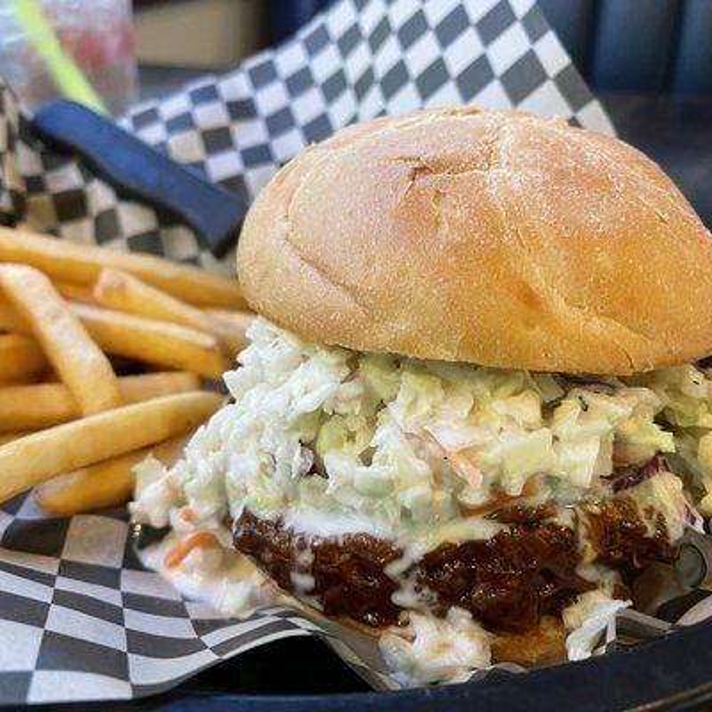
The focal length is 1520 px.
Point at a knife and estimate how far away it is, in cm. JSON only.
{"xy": [143, 171], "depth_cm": 47.3}
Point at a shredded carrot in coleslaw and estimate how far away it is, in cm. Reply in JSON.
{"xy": [499, 501], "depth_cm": 32.4}
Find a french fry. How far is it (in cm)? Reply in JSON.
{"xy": [52, 456], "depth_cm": 36.8}
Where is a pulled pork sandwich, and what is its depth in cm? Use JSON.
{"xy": [470, 392], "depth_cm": 32.7}
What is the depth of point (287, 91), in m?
0.53
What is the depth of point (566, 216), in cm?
32.4
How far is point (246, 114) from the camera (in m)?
0.53
